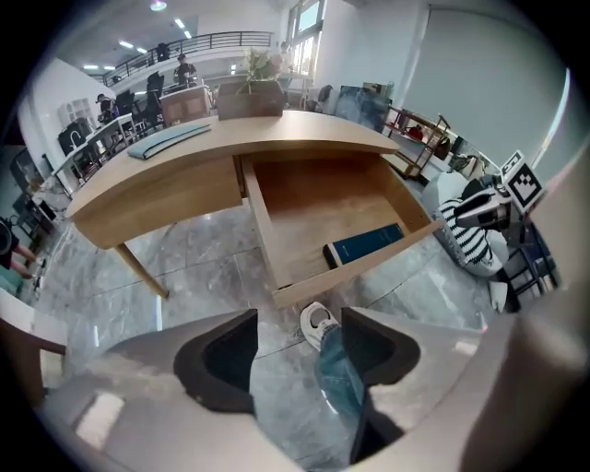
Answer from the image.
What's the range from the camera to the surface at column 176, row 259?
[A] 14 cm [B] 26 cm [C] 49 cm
[C]
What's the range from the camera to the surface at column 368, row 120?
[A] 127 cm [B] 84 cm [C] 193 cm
[A]
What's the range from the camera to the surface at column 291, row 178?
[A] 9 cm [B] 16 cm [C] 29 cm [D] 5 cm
[C]
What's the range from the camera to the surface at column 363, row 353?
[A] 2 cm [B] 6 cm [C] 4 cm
[B]
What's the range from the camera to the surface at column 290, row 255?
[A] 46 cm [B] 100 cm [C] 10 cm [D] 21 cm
[D]
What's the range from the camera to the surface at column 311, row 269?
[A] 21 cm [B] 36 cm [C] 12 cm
[A]
